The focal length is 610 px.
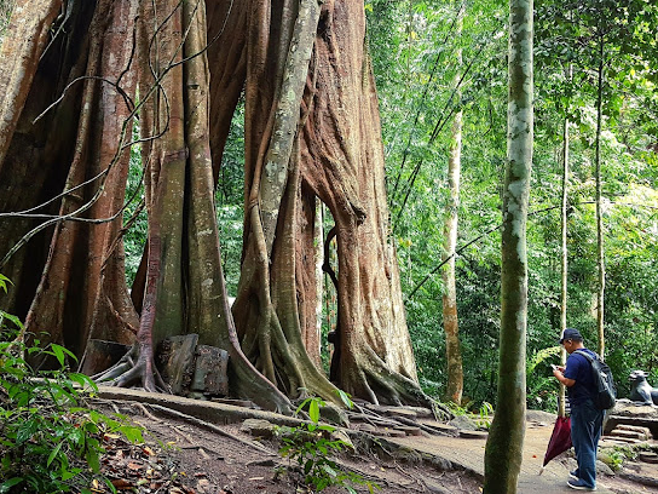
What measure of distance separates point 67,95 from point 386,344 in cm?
481

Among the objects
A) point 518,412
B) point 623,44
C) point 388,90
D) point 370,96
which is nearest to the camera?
point 518,412

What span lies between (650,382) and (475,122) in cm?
899

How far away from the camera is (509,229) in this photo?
2978 millimetres

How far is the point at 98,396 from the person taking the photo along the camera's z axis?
381 centimetres

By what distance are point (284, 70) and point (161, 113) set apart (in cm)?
185

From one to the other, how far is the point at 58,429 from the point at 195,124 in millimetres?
4325

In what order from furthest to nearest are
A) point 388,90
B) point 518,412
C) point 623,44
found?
point 388,90 > point 623,44 > point 518,412

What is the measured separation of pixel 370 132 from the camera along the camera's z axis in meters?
9.27

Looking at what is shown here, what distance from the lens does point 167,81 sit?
19.4 ft

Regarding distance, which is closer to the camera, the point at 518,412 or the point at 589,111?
the point at 518,412

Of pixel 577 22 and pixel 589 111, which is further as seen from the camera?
pixel 589 111

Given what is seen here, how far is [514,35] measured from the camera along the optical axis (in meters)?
3.17

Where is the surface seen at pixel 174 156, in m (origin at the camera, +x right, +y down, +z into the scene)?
(-1.45, -0.85, 5.77)

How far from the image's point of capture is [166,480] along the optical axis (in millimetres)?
2767

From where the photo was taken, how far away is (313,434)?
146 inches

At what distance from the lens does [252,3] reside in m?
7.60

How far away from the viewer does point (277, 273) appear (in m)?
6.56

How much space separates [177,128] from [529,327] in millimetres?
11579

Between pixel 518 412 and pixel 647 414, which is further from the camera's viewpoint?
pixel 647 414

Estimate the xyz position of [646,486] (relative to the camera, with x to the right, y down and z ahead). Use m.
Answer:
(3.06, 2.31, 5.96)

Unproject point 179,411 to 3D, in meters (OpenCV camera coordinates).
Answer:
(-1.03, 1.14, 4.21)

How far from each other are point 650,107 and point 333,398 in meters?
4.99
